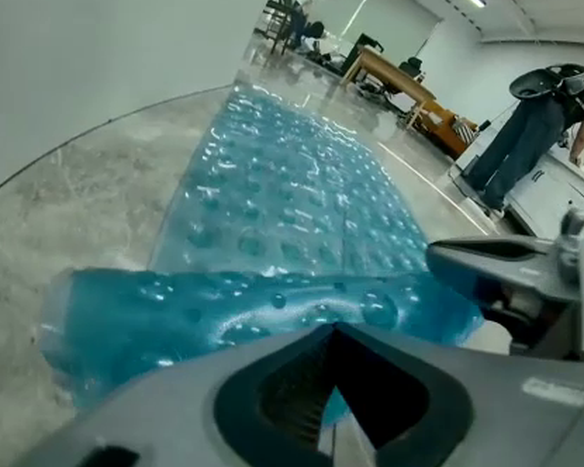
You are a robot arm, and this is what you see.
Camera distance of the surface at (477,341) (m)?

0.231 metres

What's the as-the-crow-flies distance from the surface at (228,68) to the surface at (275,204) (m)?

0.400 metres

Say whether the surface at (228,68) is located less than 0.2 metres from the camera that shot this.

No

